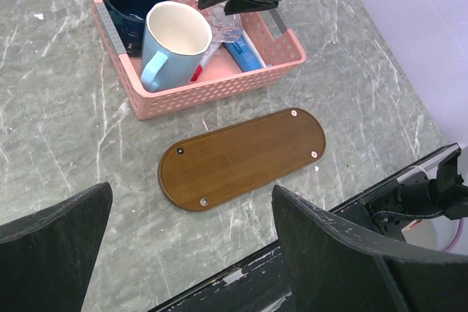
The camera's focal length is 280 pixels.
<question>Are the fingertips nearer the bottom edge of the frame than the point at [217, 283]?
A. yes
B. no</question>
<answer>B.</answer>
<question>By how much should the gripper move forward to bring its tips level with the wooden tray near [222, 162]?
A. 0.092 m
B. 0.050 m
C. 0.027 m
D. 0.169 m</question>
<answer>D.</answer>
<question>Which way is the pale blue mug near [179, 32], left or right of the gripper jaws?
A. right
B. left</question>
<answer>B.</answer>
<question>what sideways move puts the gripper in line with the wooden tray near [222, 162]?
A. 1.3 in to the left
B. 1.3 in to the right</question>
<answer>B.</answer>
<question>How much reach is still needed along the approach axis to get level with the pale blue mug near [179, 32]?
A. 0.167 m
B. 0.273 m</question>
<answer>B.</answer>
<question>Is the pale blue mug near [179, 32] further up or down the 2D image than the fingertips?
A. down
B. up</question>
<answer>B.</answer>
